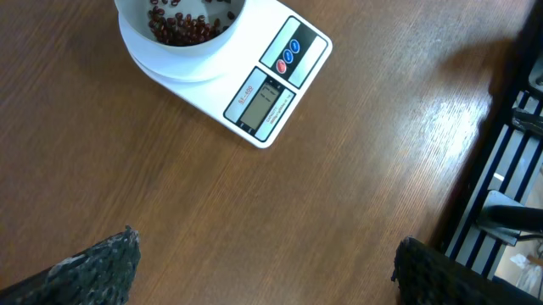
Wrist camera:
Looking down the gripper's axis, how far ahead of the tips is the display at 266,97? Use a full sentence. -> The fingertips would come level with the display at 266,97 after a forward move of 233 millimetres.
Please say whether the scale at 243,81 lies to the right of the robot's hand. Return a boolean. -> False
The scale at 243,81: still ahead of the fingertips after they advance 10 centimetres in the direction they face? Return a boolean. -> True
